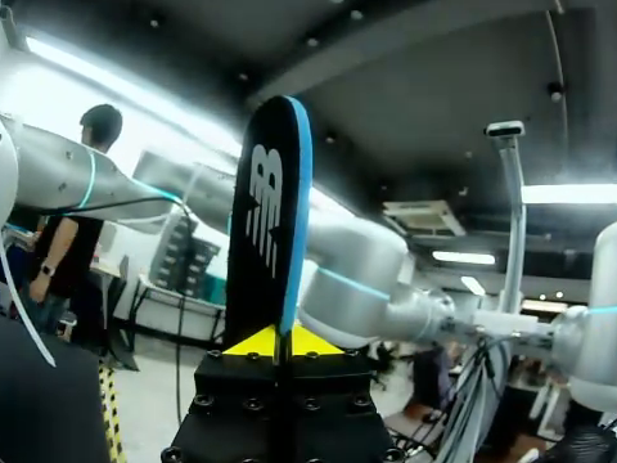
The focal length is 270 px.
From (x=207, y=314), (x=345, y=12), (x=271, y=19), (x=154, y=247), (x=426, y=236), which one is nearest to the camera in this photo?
(x=345, y=12)

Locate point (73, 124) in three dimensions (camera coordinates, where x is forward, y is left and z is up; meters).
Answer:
(1.962, 2.544, 1.171)

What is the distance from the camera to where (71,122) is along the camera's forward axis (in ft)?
6.354

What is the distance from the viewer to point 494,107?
6.512ft

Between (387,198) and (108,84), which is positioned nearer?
(108,84)

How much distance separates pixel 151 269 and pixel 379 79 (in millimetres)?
3034

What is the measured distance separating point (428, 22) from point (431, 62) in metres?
0.728

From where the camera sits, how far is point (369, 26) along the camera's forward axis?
1.448 m

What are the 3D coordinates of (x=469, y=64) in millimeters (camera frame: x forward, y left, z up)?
(1709, -1433, 1400)

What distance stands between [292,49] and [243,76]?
864 millimetres

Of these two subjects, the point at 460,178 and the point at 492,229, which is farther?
the point at 492,229

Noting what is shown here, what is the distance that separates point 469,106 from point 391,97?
837 mm

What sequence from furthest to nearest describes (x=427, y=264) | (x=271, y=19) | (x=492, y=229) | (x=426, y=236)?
(x=427, y=264)
(x=426, y=236)
(x=492, y=229)
(x=271, y=19)

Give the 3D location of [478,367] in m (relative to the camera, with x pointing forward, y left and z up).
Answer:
(0.467, -0.389, -0.304)

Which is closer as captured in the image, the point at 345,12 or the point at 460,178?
the point at 345,12

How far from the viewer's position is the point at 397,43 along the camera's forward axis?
1.505 meters

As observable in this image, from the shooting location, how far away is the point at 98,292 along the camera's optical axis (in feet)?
6.551

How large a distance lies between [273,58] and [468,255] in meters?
4.432

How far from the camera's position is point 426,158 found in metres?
3.209

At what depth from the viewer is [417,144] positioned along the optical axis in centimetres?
304.2

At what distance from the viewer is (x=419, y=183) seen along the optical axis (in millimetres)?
3795

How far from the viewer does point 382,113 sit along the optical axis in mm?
2777

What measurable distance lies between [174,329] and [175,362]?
23.46 inches
